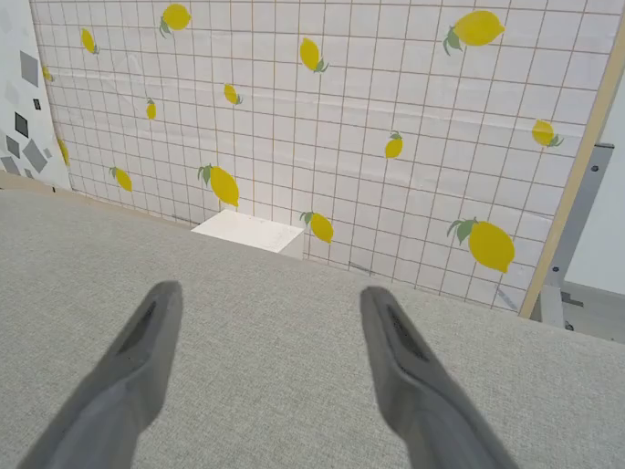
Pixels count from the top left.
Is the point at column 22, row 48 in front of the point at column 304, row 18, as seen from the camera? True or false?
false
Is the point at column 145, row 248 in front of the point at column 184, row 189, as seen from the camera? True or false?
true
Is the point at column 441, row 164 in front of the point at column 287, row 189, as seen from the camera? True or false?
true
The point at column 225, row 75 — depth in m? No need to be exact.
0.91
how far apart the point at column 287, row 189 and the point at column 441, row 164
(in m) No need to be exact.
0.31
